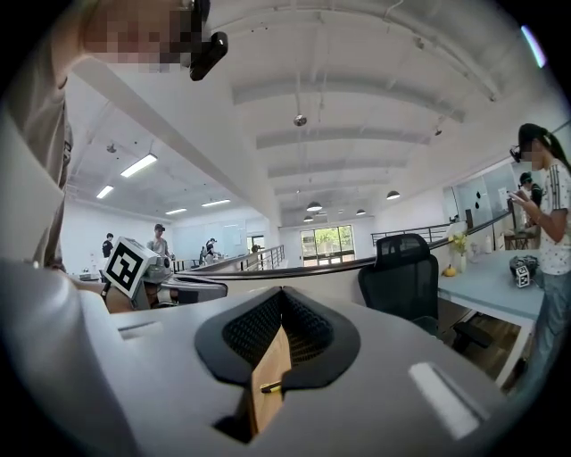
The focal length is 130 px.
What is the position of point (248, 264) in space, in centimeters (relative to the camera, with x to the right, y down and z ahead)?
(-74.8, 82.4, 265.5)

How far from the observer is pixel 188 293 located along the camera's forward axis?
0.159 m

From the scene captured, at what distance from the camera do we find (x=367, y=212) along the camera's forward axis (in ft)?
21.348

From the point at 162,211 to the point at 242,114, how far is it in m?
6.215

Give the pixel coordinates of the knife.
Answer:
[268,388]

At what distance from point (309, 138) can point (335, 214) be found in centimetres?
435.1

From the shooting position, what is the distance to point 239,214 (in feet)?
19.248

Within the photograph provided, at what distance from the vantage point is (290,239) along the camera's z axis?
21.451 ft

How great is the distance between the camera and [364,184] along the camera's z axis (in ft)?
18.135

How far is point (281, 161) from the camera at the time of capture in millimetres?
4141

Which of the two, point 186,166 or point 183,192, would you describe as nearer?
point 186,166

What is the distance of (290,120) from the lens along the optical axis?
259.8cm

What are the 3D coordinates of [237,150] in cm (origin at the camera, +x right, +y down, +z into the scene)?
(-91.3, -144.1, 234.1)

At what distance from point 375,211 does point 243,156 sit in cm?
699.2

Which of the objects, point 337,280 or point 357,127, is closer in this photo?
point 337,280

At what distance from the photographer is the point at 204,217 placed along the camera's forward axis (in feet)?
19.383

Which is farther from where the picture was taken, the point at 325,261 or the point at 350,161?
the point at 325,261

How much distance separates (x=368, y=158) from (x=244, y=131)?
4272 mm
